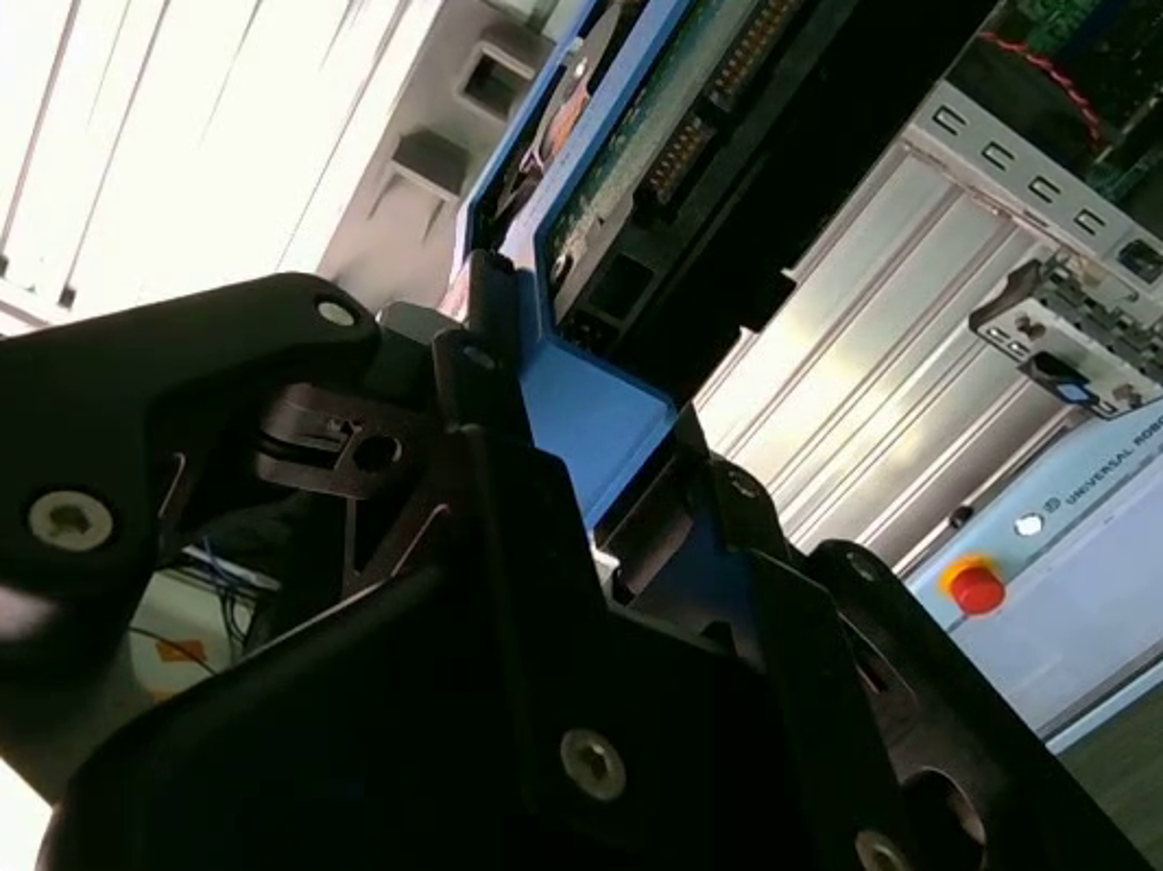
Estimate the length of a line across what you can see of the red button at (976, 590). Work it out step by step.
Actual span ≈ 3.0 cm
Endpoints: (960, 570), (993, 610)
Apparent span = √((993 - 960)² + (610 - 570)²) = 52 px
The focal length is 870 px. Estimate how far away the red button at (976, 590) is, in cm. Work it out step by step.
Distance = focal length × actual span / apparent span = 870 × 3.0 / 52 = 50.2 cm
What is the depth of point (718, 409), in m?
0.533
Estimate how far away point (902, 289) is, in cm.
49.2
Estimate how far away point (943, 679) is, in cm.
10.6
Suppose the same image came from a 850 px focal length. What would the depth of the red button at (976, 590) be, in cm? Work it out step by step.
Distance = focal length × actual span / apparent span = 850 × 3.0 / 52 = 49.0 cm
